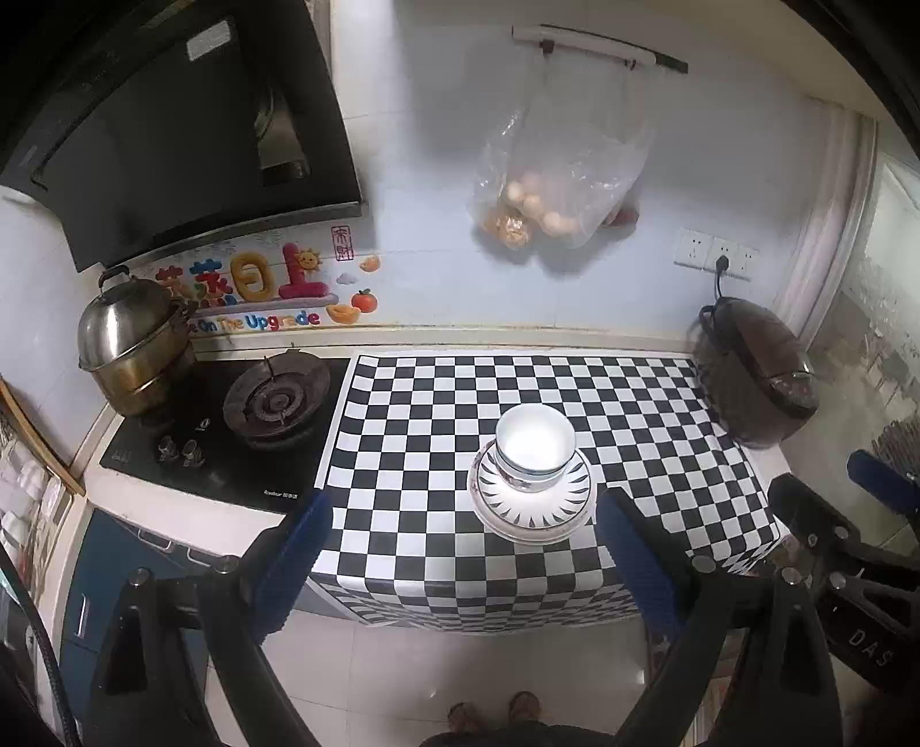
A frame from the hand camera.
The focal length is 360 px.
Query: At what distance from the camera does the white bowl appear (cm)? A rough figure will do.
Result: ~48 centimeters
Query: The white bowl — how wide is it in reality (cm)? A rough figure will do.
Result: ~11 centimeters
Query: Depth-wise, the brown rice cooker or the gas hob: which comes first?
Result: the brown rice cooker
